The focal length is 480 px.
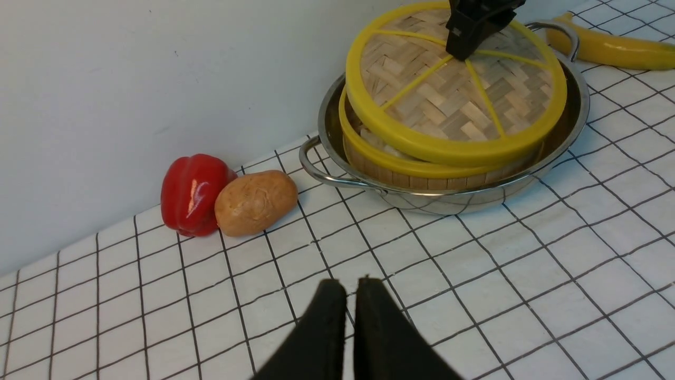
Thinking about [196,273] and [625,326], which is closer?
[625,326]

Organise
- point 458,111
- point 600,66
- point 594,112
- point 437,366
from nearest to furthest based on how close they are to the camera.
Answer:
point 437,366 < point 458,111 < point 594,112 < point 600,66

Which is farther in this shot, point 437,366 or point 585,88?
point 585,88

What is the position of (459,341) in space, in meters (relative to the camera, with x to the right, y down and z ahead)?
(0.100, 0.121, 0.397)

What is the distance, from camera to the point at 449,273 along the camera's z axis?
0.443 metres

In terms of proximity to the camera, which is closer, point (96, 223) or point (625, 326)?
point (625, 326)

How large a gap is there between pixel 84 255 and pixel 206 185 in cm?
18.2

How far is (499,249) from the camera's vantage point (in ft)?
1.477

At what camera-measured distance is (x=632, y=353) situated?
0.365m

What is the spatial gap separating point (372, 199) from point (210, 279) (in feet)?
0.625

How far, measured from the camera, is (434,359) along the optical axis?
0.262 feet

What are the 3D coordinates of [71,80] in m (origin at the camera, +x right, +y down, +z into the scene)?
(-0.264, -0.114, 0.471)

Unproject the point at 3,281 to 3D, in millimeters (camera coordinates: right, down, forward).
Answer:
(-390, 99, 553)

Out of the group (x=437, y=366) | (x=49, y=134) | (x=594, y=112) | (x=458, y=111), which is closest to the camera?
(x=437, y=366)

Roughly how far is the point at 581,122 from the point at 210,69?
383 millimetres

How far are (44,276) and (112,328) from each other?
0.446 ft

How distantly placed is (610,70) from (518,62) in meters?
0.199

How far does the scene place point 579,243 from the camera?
1.440 feet

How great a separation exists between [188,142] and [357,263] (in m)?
0.255

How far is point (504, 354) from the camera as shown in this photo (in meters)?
0.383

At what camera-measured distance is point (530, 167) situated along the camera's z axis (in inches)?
16.95

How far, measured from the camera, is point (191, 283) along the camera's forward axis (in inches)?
19.44

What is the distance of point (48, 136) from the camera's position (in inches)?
19.45
